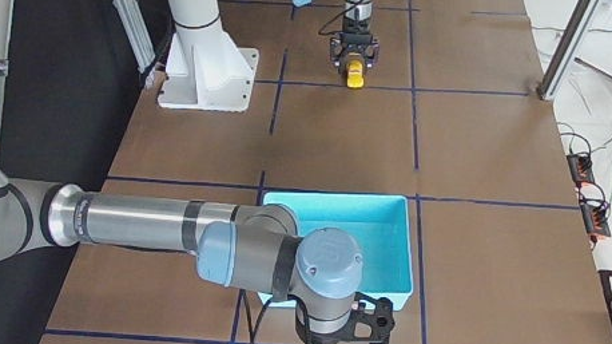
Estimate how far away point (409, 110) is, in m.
1.414
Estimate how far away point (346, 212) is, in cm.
117.6
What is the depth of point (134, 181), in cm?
126.4
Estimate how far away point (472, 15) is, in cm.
167.8
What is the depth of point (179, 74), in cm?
146.7
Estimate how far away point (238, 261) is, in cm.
56.8
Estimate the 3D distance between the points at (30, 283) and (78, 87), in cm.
50.1
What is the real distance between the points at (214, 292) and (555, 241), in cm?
79.8
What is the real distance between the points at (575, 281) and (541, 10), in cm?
122.7
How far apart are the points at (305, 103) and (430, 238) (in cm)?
55.2
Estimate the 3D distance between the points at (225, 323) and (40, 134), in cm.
59.6
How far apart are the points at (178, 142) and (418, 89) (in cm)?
71.2
